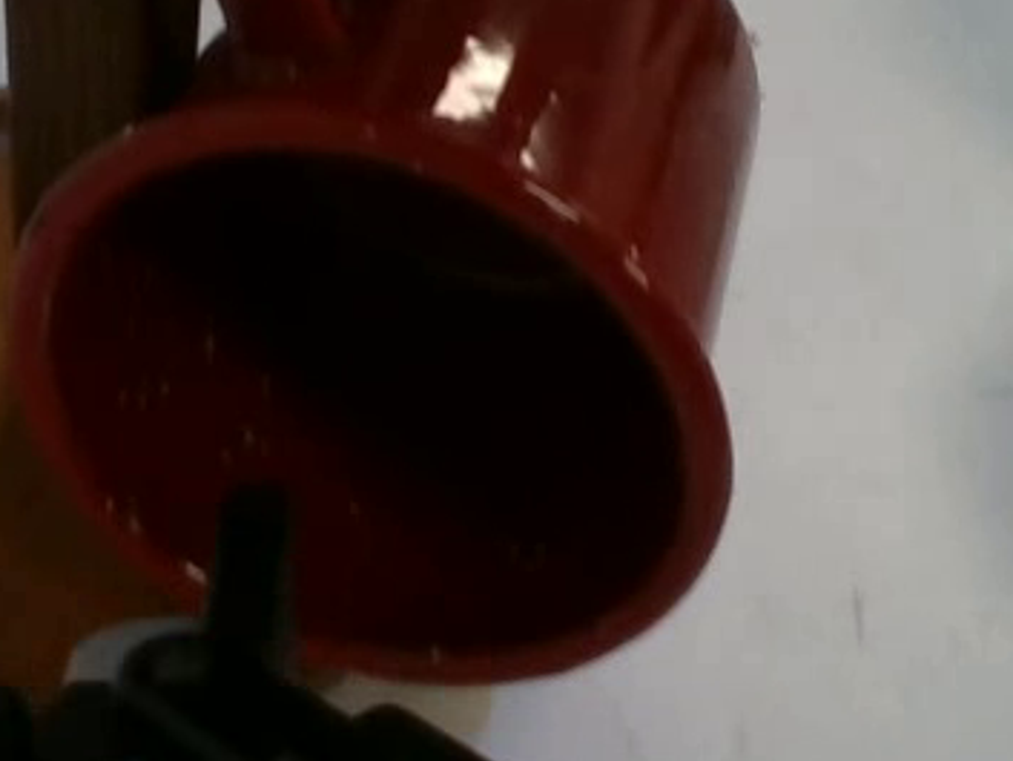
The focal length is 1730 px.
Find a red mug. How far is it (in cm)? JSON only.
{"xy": [400, 277], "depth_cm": 30.8}
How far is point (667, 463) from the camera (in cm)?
23.2
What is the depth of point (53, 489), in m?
0.31
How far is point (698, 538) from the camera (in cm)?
22.1
